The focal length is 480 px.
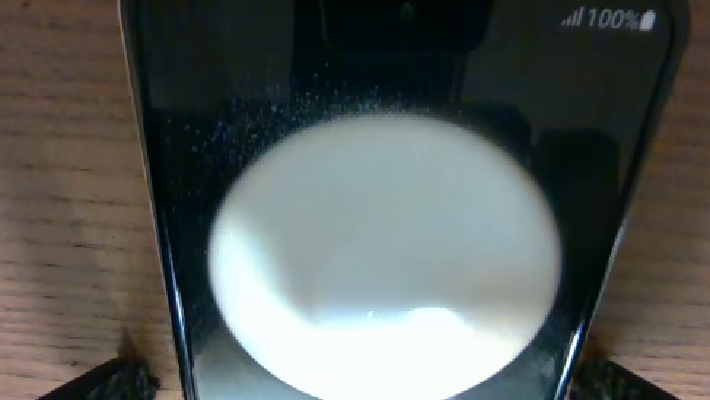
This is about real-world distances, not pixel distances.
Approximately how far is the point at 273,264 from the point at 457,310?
0.030 m

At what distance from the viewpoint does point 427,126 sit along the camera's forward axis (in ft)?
0.209

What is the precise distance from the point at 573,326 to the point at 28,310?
0.099 metres

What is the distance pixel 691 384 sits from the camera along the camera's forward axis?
0.304 ft

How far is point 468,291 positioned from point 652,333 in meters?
0.042

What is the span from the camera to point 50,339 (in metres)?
0.091

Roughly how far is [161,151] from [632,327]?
0.087 meters

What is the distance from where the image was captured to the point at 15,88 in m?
0.071

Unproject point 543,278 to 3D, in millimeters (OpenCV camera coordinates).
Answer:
(30, 12, 74)

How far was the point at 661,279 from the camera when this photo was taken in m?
0.082

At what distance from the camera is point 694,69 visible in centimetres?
6.7

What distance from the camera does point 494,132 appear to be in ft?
0.212

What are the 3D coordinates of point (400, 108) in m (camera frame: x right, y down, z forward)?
(0.006, -0.012, 0.063)

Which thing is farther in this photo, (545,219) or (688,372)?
(688,372)

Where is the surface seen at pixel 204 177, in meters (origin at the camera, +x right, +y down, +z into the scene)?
(-0.021, -0.003, 0.068)

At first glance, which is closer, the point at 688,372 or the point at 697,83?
the point at 697,83

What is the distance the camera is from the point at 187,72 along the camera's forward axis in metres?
0.062

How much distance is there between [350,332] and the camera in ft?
0.252

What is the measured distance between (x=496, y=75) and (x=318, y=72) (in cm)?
2.3

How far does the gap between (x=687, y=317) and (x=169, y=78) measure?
97mm

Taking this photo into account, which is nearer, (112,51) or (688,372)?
(112,51)
